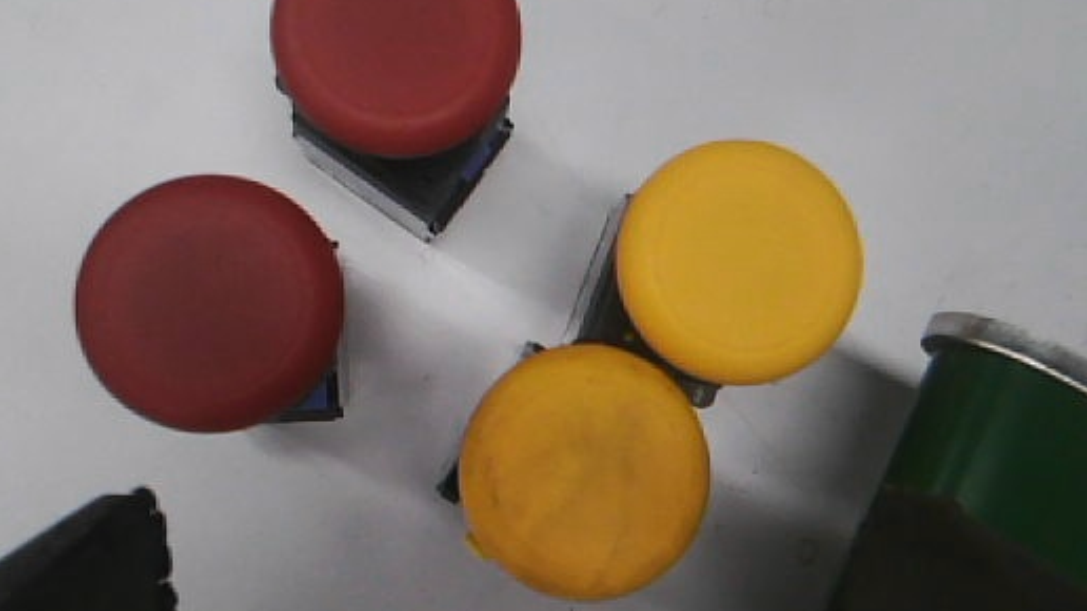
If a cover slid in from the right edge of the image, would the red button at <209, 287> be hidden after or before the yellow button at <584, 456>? after
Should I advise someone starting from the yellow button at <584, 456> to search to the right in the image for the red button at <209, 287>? no
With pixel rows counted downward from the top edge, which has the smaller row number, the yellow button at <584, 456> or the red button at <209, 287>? the red button
